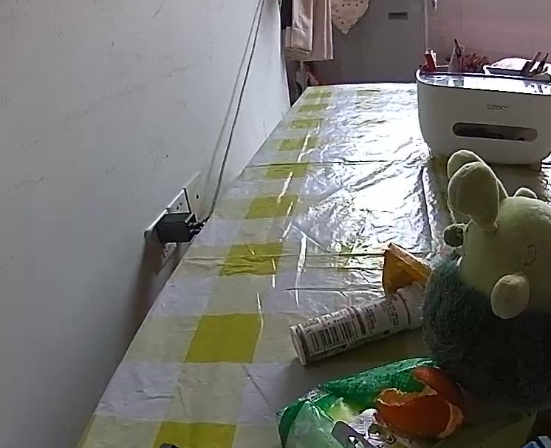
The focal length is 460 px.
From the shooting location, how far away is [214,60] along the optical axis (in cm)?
109.0

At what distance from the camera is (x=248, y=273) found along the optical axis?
43.0cm

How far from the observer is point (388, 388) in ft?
0.792

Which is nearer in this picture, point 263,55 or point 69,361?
point 69,361

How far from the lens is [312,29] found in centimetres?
172.4

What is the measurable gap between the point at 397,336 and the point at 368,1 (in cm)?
201.0

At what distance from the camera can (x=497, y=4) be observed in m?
2.251

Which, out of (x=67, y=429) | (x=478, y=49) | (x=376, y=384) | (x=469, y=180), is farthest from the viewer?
(x=478, y=49)

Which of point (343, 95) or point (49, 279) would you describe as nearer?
point (49, 279)

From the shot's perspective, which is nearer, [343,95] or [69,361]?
[69,361]

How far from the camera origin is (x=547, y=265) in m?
0.176

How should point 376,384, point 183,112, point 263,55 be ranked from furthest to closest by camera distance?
point 263,55 > point 183,112 > point 376,384

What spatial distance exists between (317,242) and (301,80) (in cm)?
169.4

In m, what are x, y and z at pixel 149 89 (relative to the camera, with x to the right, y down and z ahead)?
(-0.240, -0.259, 0.809)

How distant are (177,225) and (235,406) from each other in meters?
0.564

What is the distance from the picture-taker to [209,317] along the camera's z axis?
382 mm

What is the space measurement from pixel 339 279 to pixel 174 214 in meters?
0.523

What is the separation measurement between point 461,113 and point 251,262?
334 mm

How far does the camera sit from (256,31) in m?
1.343

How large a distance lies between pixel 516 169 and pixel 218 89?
77.4 centimetres

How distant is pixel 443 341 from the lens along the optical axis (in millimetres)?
203

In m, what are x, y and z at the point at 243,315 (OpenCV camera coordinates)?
(-0.028, 0.076, 0.377)

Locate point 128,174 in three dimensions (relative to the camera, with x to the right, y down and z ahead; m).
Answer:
(-0.251, -0.092, 0.750)
